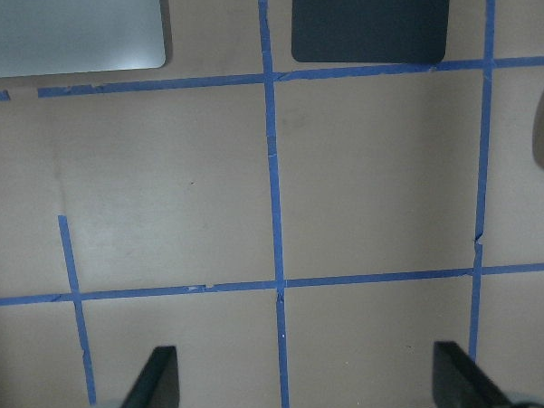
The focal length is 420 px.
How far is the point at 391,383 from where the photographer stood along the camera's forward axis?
541 millimetres

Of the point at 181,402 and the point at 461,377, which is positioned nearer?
the point at 461,377

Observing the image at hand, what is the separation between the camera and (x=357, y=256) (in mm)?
501

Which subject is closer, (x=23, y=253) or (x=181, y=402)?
(x=23, y=253)

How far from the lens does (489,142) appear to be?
0.473 m

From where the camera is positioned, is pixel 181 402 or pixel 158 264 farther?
pixel 181 402

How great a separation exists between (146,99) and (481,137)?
14.73 inches

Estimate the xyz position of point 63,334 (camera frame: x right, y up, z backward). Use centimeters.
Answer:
(-25.7, -16.1, -51.9)

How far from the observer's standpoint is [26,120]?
1.512 feet

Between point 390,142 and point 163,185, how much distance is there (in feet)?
0.856

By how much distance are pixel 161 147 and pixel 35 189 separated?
15.3cm

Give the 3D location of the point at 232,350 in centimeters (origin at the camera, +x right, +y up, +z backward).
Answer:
(-5.0, -18.3, -52.8)

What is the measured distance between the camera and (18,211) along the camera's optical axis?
48.3cm

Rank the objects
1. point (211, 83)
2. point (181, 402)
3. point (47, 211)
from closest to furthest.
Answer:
1. point (211, 83)
2. point (47, 211)
3. point (181, 402)

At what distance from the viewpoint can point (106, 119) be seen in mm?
462

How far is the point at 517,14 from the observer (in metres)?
0.442

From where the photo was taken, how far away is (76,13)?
429mm

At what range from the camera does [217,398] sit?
0.543 m

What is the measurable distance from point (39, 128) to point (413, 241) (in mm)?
443

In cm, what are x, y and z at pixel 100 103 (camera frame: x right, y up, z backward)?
(-18.7, 10.9, -45.8)

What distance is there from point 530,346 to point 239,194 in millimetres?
415

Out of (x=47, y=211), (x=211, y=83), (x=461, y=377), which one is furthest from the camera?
(x=47, y=211)

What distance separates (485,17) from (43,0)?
45.9cm
